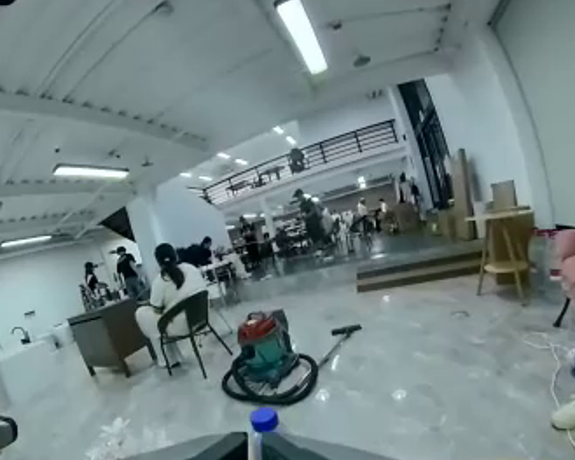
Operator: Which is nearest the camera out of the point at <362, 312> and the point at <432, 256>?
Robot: the point at <362, 312>
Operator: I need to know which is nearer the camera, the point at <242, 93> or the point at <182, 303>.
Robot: the point at <182, 303>
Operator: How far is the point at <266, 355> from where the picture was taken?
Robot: 1.53 metres
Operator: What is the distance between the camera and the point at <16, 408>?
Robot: 1.53 metres
